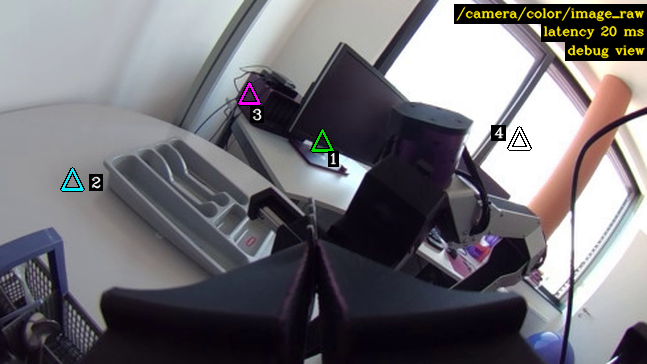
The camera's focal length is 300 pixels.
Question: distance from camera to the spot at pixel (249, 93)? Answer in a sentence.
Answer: In this image, the depth of the spot at pixel (249, 93) is roughly 140cm.

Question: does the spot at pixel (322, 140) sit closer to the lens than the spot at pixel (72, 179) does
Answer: No.

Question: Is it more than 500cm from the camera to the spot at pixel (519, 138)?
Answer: No.

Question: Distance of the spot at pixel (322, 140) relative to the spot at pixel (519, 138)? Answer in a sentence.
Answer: The vector from the spot at pixel (519, 138) to the spot at pixel (322, 140) has a length of 195cm.

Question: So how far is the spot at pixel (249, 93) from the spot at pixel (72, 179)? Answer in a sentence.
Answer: The spot at pixel (249, 93) and the spot at pixel (72, 179) sit about 106cm from each other.

